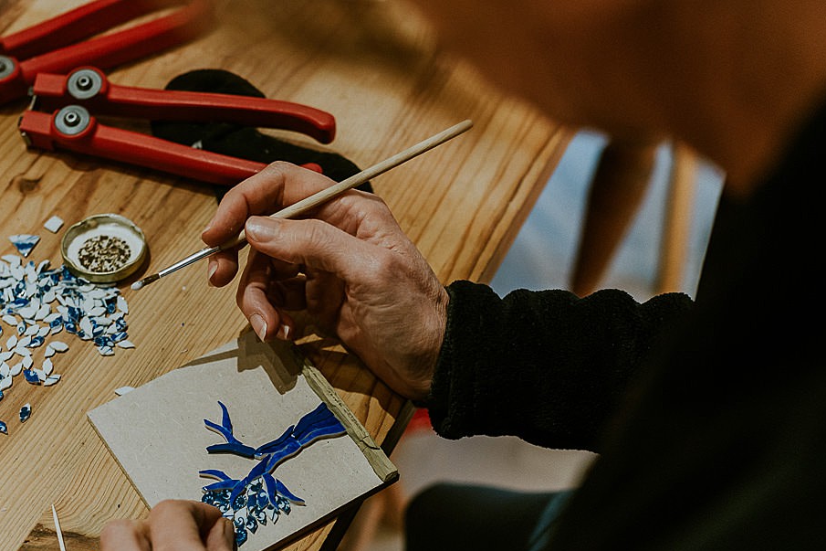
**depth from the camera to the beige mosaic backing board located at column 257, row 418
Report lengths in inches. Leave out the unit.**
25.1

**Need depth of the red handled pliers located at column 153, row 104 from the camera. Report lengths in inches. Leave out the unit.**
28.6

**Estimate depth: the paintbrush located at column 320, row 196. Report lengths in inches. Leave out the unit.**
26.1

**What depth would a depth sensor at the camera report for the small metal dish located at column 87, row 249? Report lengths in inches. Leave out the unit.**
27.2

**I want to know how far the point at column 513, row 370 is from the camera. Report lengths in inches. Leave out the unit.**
25.4

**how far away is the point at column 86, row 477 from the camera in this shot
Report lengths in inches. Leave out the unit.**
24.5

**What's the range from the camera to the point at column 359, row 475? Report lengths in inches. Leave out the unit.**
24.5

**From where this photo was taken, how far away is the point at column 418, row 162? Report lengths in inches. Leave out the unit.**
29.4

